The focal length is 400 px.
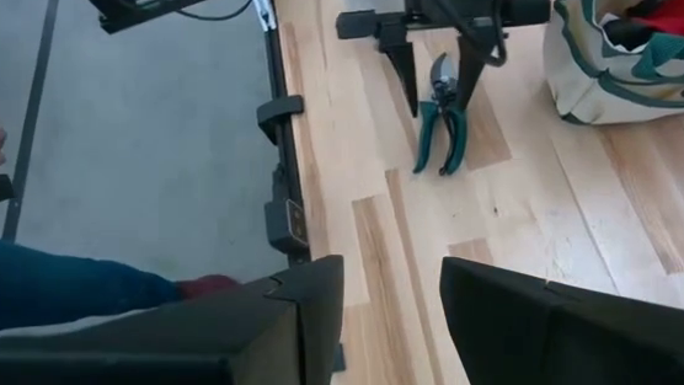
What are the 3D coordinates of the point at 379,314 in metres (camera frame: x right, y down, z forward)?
(0.037, 0.120, 0.389)

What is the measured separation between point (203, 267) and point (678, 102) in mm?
1411

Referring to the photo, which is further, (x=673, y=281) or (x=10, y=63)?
(x=10, y=63)

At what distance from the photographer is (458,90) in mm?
391

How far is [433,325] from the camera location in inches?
14.64

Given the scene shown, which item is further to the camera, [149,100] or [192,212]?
[149,100]

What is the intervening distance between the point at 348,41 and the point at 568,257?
37.4 centimetres

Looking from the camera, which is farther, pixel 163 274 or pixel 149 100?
pixel 149 100

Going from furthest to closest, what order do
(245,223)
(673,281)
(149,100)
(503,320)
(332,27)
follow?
1. (149,100)
2. (245,223)
3. (332,27)
4. (673,281)
5. (503,320)

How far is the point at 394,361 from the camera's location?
36.9 centimetres

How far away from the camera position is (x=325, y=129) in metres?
0.49

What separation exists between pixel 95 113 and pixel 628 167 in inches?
84.26

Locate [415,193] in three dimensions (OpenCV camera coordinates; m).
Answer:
(0.079, 0.001, 0.428)

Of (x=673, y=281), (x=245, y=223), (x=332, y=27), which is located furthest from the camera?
(x=245, y=223)

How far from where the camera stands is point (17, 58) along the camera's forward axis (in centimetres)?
227.0

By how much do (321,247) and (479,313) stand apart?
0.35m

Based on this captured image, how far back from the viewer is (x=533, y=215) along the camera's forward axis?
38.8 centimetres

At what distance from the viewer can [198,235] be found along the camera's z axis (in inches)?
59.44

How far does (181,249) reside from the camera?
1.51 meters

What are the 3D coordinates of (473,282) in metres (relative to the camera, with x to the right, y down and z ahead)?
(0.029, 0.020, 0.088)

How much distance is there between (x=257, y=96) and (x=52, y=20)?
1.57 metres

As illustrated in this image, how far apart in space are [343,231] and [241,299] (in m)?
0.37

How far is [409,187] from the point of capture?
17.04 inches
